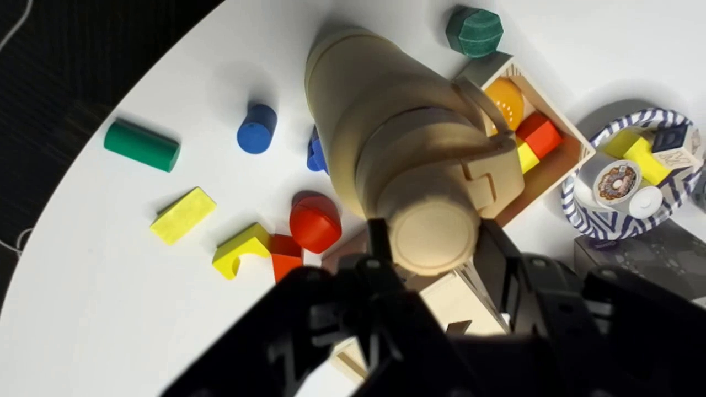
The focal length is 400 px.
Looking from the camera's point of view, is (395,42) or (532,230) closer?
(395,42)

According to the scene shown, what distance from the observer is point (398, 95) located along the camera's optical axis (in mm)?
204

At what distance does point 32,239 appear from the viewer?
0.461 meters

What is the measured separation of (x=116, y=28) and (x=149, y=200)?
0.892 metres

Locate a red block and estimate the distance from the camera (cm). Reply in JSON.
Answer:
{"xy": [315, 224], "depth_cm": 41.9}

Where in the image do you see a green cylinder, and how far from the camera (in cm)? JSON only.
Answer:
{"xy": [142, 145], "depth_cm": 39.0}

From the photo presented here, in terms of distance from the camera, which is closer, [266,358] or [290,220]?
[266,358]

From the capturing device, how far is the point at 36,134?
47.58 inches

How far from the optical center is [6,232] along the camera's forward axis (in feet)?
4.435

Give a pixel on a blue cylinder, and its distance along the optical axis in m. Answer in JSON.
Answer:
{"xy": [257, 129], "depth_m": 0.353}

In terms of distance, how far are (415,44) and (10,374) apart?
2.216 feet

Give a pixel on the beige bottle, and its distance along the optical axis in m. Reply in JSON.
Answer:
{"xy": [364, 93], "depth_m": 0.219}

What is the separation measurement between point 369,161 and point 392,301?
0.315 ft

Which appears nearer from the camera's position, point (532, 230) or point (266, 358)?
point (266, 358)

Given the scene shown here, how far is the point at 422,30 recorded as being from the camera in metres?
0.384

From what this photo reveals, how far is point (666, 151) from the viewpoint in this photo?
0.409m

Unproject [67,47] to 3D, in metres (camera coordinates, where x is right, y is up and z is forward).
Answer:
(-0.785, 0.414, 1.100)

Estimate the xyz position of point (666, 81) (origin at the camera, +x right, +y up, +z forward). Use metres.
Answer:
(0.324, 0.124, 0.423)

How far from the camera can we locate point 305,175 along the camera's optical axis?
0.445m

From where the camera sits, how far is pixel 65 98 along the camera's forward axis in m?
1.167

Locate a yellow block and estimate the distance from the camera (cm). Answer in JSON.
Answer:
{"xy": [183, 215], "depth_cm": 44.7}

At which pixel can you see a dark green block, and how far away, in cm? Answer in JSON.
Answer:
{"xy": [474, 32], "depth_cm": 34.8}

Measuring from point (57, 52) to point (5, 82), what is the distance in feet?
0.591
